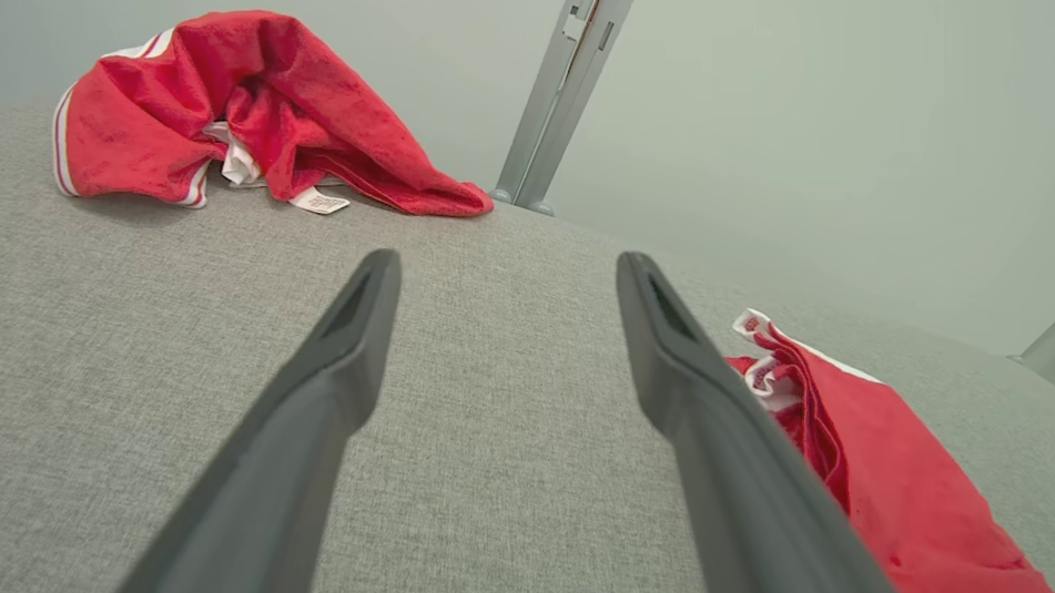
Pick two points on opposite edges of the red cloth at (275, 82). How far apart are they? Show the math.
Actual size ≈ 10.6 cm
Edges: (272, 195), (278, 14)
Size in pixels = sqrt((278 - 272)^2 + (195 - 14)^2) = 181 px
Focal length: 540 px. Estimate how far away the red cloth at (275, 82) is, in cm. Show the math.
Depth = focal length * actual size / size in pixels = 540 * 10.6 / 181 = 31.6 cm
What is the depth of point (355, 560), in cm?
18.3
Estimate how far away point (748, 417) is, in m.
0.071
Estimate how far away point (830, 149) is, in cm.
74.8
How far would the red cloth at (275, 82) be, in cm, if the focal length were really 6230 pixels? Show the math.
Depth = focal length * actual size / size in pixels = 6230 * 10.6 / 181 = 364.9 cm
